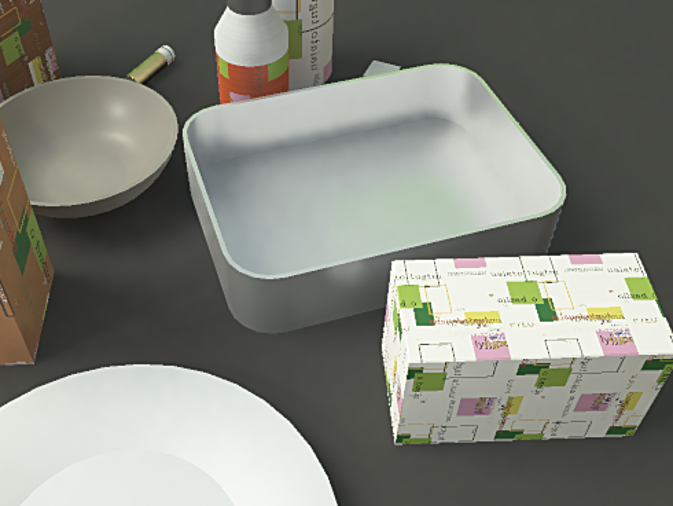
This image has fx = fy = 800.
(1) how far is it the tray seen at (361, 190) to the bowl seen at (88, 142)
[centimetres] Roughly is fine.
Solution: They're about 21 cm apart.
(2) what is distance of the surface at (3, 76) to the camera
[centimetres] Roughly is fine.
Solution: The camera is 59 cm from the surface at (3, 76).
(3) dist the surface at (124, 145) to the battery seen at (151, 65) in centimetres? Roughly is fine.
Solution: Just about 9 cm.
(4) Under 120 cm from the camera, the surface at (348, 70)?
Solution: Yes.
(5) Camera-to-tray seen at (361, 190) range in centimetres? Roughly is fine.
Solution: 56 cm.
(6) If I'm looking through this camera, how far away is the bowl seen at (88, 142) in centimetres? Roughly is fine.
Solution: Depth: 59 cm.
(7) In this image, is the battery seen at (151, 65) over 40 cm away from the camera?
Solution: Yes.
